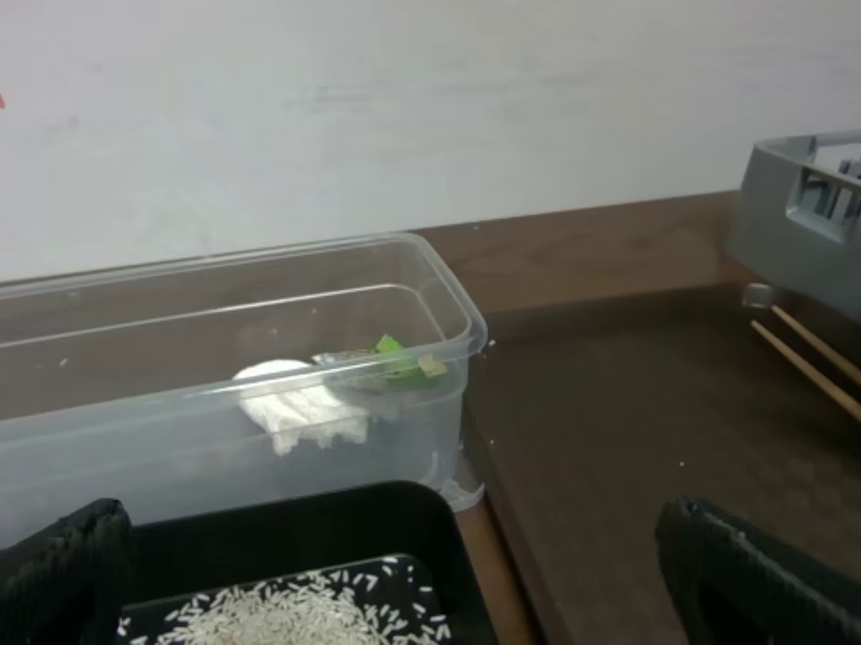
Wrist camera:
Question: Would the hand remain short of the white tissue at pixel (307, 412) following a 100mm forward move along its axis?
Answer: Yes

Question: Which side of the fingers is the white tissue at pixel (307, 412) on, and how far over (mm)? Roughly is fine.
Answer: 38 left

